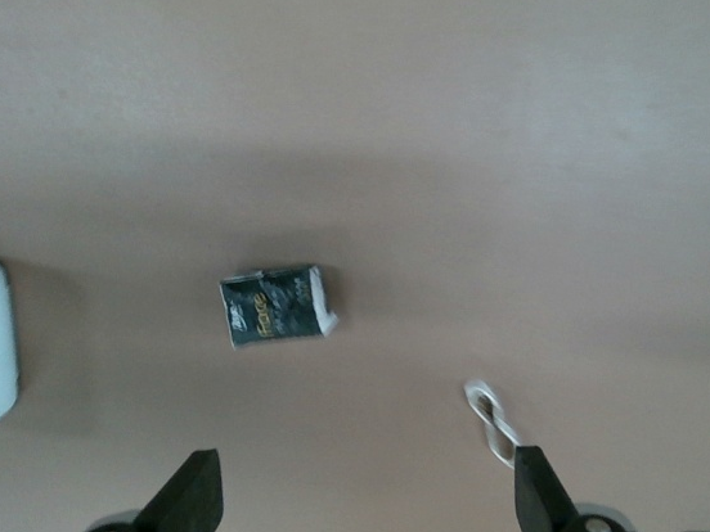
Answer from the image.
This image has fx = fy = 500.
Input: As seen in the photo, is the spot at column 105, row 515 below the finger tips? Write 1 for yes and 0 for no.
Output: 1.
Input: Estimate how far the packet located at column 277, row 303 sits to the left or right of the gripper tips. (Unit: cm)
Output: Should be 8.1 cm to the left.
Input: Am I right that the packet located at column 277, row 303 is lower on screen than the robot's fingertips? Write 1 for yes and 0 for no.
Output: 0.
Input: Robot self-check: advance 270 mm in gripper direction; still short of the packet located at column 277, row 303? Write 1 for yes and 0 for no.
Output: 0
